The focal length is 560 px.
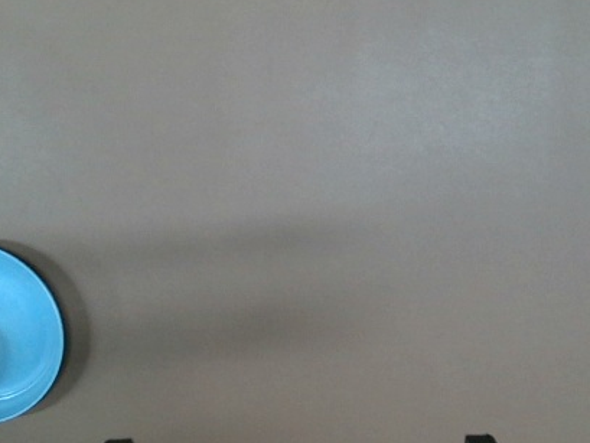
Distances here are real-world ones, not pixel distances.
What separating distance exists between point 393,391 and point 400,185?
224 mm

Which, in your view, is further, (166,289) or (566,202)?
(166,289)

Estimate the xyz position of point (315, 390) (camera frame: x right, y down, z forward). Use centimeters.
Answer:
(2.2, 18.4, 60.4)

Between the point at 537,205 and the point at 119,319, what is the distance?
46.0cm

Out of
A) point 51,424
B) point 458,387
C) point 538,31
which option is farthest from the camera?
point 51,424

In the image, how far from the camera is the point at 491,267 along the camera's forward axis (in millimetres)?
571

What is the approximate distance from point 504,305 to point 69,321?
0.468m

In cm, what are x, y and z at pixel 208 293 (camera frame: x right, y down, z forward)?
(-9.2, 7.7, 60.3)

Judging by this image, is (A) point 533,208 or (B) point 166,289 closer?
(A) point 533,208

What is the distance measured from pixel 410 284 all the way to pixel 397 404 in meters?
0.135

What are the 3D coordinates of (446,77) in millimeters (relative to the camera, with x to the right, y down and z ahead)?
(152, -145, 554)

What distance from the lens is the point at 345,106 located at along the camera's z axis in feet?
1.860

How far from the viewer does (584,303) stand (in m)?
0.565

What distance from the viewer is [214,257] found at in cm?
59.8

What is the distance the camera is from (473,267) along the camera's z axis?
572 millimetres

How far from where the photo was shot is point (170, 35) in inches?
22.71

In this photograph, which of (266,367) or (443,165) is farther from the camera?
(266,367)

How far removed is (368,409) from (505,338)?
167 mm

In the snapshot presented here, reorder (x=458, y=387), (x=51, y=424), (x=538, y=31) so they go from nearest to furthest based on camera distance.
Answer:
(x=538, y=31)
(x=458, y=387)
(x=51, y=424)

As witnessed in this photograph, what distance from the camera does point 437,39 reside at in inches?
21.69

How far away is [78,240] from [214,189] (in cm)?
15.6

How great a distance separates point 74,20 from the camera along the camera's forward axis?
58.5cm

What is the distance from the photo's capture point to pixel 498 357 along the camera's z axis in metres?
0.580
